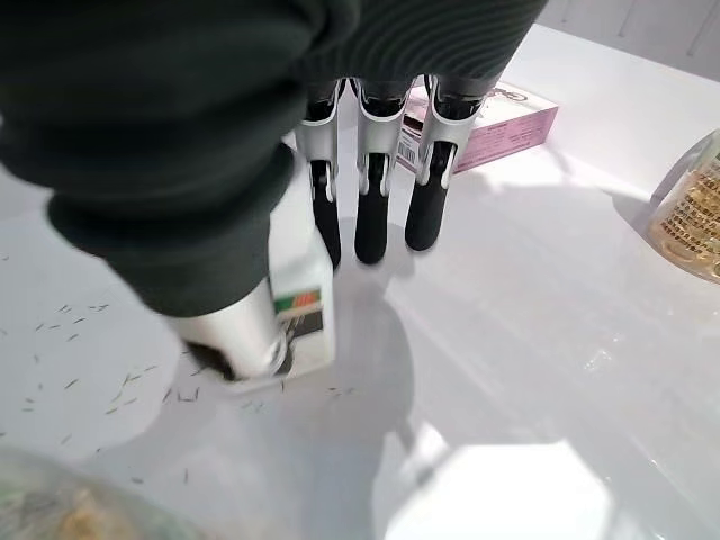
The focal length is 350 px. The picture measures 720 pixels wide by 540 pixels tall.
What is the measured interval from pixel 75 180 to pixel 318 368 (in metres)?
0.101

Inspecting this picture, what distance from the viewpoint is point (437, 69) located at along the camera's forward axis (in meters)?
0.064

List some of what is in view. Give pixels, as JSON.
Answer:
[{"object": "small white box", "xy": [300, 295]}]

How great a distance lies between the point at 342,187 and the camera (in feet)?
0.663

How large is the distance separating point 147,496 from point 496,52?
0.142 m

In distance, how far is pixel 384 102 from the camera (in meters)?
0.094

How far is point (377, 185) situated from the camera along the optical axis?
121 mm

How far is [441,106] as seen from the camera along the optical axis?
0.295 ft

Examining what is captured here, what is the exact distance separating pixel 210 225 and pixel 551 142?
230 mm

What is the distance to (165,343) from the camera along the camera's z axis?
0.135m

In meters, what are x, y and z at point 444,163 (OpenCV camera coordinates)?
(0.028, -0.034, 0.107)

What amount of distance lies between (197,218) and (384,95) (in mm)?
70

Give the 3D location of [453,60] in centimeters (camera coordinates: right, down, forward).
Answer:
(1.8, -3.9, 6.3)

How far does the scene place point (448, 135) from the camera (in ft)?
0.323

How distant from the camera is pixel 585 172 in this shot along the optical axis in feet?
0.622
